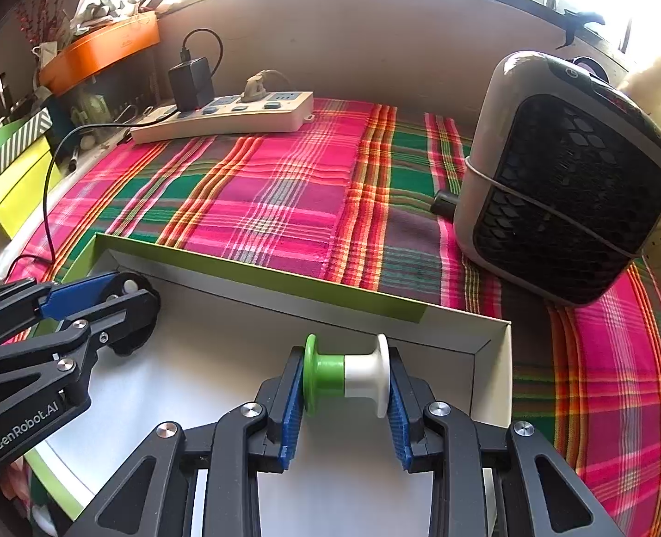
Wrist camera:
depth check: the spot at (262, 230) vs the spot at (159, 257), which is farther
spot at (262, 230)
depth check: the spot at (213, 428) vs the spot at (552, 307), which is farther
spot at (552, 307)
depth check: the spot at (330, 392) vs the spot at (223, 488), which is farther
spot at (330, 392)
Distance, the spot at (262, 230) to the spot at (330, 392) in cm?
11.7
i need the depth for the spot at (283, 223)
Report lengths in cm.
18.4
How far apart are the spot at (223, 488) and the spot at (213, 428) in real space, point to point in cm?
2.8
